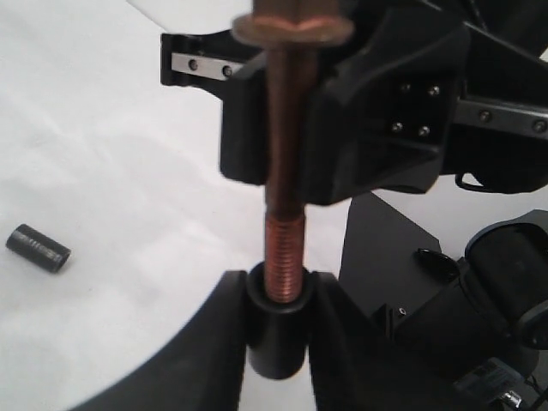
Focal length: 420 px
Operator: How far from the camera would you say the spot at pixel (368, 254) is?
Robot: 0.500 metres, roughly.
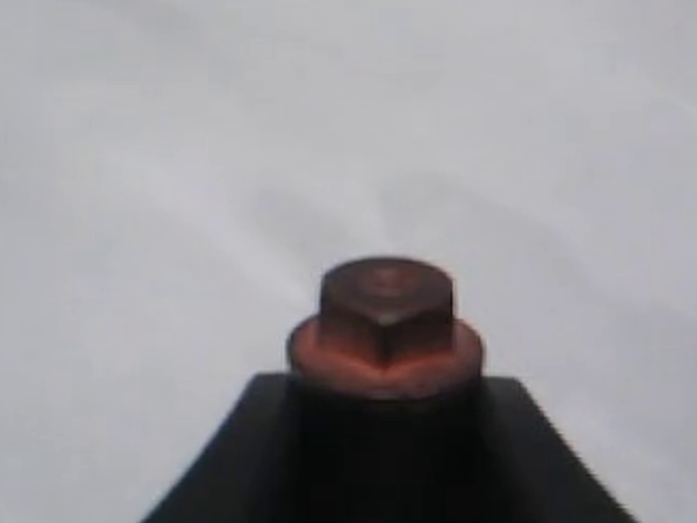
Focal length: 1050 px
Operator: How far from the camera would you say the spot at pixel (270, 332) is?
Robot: 0.398 metres, roughly.
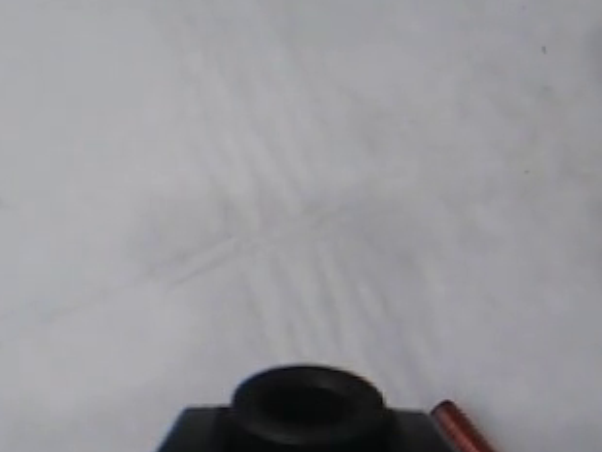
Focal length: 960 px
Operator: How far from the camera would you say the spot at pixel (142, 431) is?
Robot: 0.283 metres, roughly.
